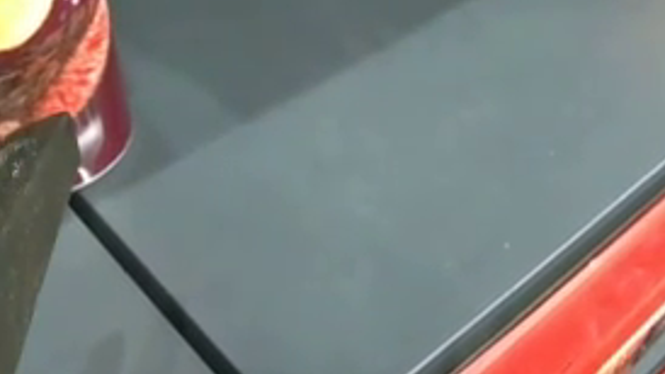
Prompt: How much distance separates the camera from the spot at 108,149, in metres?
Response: 0.258 metres

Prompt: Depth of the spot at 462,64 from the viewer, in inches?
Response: 12.0 inches

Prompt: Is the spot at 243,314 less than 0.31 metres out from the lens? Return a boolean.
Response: true

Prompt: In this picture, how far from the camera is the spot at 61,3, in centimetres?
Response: 22.2 centimetres

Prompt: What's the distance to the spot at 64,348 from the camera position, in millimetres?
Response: 215 millimetres

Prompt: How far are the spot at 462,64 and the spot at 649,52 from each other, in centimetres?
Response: 7.6 centimetres

